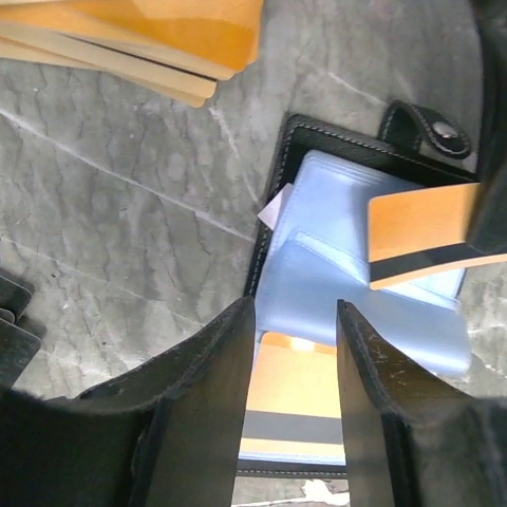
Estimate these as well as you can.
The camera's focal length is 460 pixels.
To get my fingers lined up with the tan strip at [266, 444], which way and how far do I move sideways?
0.014 m to the left

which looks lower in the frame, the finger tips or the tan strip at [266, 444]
the tan strip at [266, 444]

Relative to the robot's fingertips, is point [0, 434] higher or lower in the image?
lower

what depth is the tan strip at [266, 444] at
0.199 m

